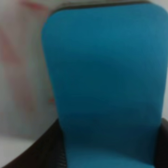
Prompt: Straight-line distance, the eraser seen at (107, 88) to the spot at (40, 85) in inches? Return JSON.
Response: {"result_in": 1.3}

Prompt: Find the distance between the eraser seen at (107, 88) and the camera. Use inches. Return JSON.
Response: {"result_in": 3.7}

Prompt: how far is it the spot at (8, 140) to the spot at (132, 43)
Use inches. Return JSON.
Response: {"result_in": 3.3}

Prompt: What's the range from the camera to the spot at (29, 114) in inches? Return JSON.
Response: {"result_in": 4.4}

